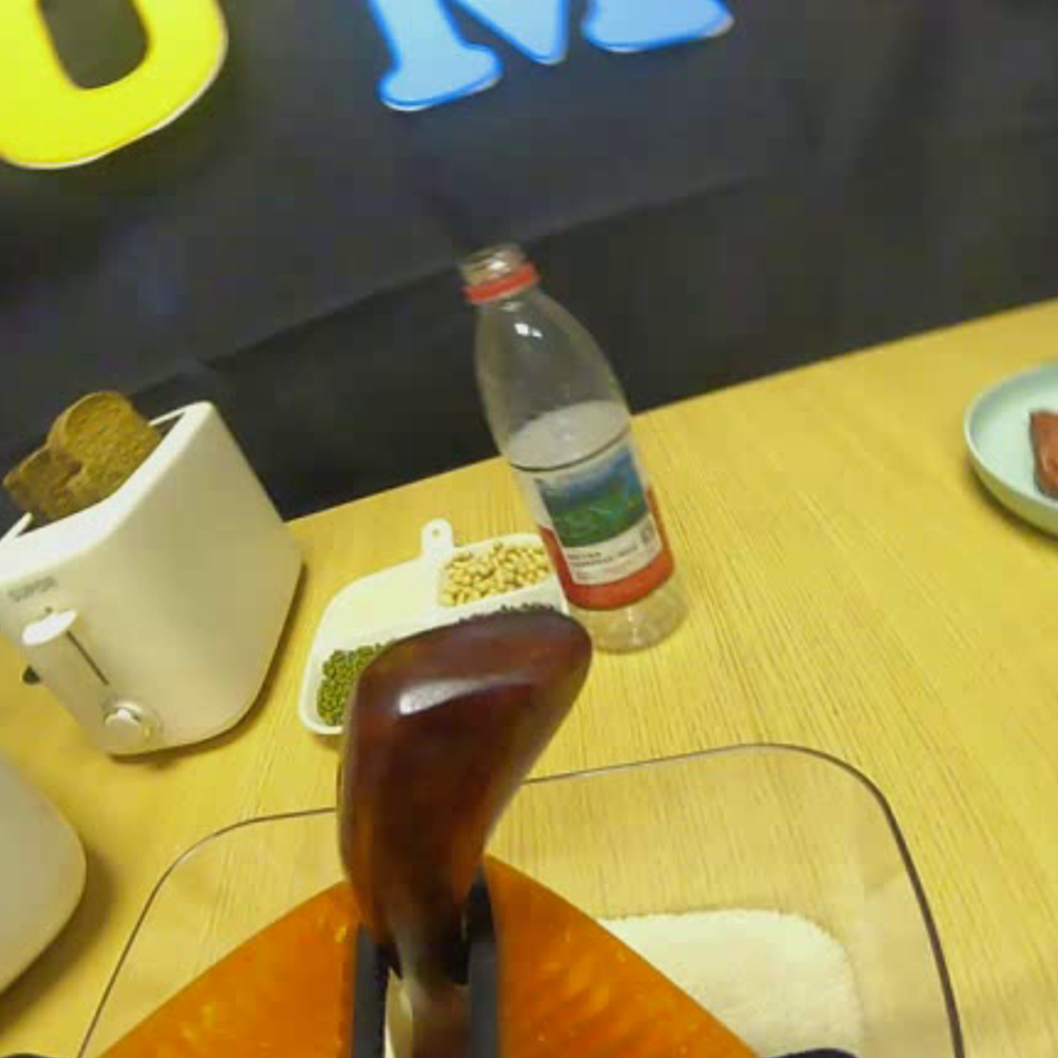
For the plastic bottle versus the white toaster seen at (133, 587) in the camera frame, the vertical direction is up.
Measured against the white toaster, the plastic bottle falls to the right in the image.
